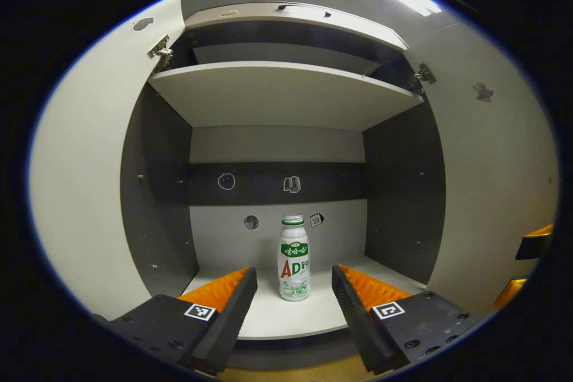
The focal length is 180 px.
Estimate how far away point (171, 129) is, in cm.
28.2
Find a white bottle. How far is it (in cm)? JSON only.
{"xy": [293, 260], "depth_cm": 28.0}
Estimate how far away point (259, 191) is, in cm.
43.0
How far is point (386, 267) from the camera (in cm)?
38.5
